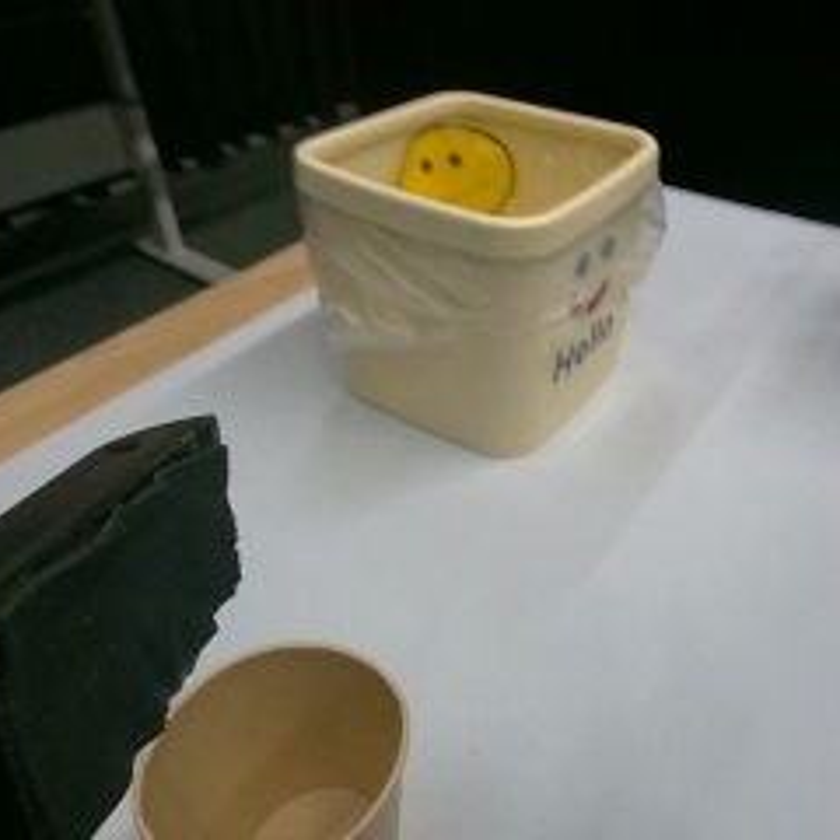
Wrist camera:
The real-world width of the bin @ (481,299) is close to 19.1 centimetres.
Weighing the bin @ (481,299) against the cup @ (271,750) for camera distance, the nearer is the cup.
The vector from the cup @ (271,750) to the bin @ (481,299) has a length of 21.5 centimetres.
